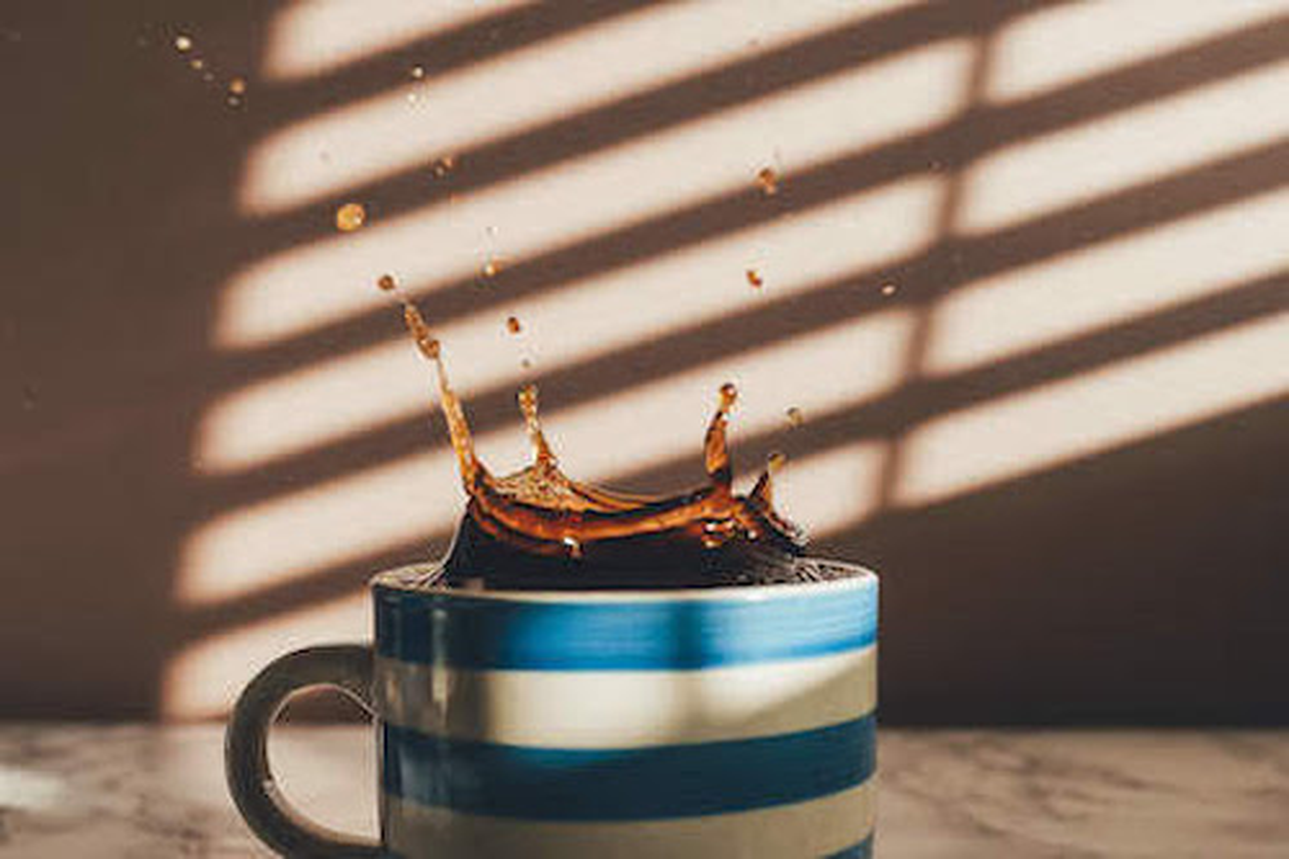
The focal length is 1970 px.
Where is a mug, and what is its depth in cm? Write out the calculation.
Pixel: (596, 720)
Edges: (230, 736), (875, 705)
Size in the image = sqrt((875 - 230)**2 + (736 - 705)**2) = 646 px
Physical size ~ 11.2 cm
Distance = focal length * physical size / size in the image = 1970 * 11.2 / 646 = 34.2 cm
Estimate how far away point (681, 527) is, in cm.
38.4
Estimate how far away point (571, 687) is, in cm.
33.8
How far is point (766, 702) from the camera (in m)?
0.343
